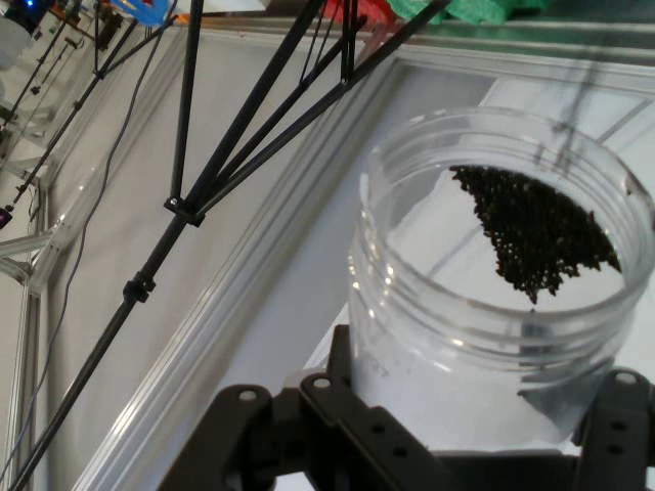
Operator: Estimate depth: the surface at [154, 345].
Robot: 1.54 metres
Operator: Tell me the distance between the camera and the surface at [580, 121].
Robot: 0.76 metres
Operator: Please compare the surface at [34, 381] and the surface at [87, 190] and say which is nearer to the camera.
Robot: The surface at [34, 381]
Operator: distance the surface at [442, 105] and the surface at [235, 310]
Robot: 0.54 metres
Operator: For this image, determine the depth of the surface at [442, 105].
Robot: 0.99 metres
